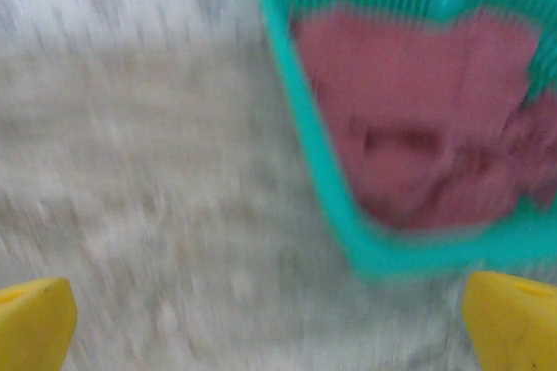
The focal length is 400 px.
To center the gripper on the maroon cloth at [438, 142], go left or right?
right
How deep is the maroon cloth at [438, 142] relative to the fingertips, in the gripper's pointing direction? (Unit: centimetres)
20.9 cm
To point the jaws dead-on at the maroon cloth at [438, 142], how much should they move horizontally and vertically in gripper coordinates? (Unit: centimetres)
right: 13.5 cm / down: 5.7 cm
